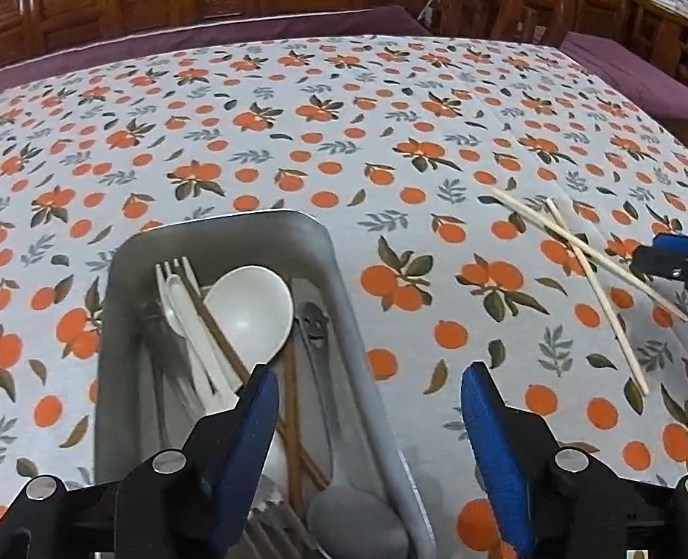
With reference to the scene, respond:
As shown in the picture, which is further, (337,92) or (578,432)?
(337,92)

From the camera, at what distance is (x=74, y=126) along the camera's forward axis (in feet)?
1.464

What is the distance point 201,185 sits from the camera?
1.192ft

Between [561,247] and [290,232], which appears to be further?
[561,247]

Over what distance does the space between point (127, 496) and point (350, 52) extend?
2.108ft

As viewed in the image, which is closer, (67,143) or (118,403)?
(118,403)

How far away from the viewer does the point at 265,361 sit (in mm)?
236

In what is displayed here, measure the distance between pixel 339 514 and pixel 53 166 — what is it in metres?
0.422

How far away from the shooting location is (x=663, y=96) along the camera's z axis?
87.8cm

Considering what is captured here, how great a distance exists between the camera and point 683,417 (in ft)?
0.723

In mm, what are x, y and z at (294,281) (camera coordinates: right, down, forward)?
(-32, 2, 289)

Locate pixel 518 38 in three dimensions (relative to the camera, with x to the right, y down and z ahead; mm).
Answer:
(406, -568, 904)

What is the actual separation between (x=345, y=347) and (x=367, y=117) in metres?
0.289

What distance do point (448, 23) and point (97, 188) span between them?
0.958m

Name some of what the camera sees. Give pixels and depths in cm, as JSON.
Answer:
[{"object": "tablecloth", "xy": [300, 113], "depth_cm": 45.6}]

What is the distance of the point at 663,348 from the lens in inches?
10.15

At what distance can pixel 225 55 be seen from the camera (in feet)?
1.914

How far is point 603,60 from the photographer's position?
979 mm
